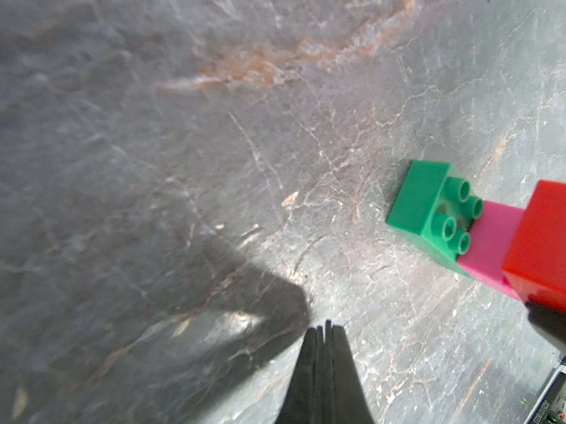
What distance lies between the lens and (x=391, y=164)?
0.107 metres

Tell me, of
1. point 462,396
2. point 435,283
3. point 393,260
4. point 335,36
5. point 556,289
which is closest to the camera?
point 556,289

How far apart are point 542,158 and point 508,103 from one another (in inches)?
3.37

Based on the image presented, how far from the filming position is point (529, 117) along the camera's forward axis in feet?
0.526

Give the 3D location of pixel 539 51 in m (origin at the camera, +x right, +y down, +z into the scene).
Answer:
(0.177, -0.104, 0.151)

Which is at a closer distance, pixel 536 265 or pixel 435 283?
pixel 536 265

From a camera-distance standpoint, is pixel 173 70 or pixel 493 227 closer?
pixel 173 70

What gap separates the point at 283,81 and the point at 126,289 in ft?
0.225

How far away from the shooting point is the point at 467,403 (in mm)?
195

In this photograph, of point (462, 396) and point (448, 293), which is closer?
point (448, 293)

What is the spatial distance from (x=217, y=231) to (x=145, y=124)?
3.2cm

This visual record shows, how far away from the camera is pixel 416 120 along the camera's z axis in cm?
10.9

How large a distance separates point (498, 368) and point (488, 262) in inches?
7.76

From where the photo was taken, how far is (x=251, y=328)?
0.093m

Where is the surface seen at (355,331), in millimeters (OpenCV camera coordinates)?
(34, 51, 117)

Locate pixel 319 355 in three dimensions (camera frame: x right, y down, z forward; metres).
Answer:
(0.011, 0.040, 0.079)

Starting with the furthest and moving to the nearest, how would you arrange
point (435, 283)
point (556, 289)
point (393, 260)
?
point (435, 283)
point (393, 260)
point (556, 289)

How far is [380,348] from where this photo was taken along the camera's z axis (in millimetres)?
128

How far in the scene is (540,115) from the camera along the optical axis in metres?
0.168

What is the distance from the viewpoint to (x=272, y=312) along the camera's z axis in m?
0.095

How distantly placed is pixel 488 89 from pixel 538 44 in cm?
7.3

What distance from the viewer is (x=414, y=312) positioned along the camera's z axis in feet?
0.446

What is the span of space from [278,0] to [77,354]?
0.101 meters
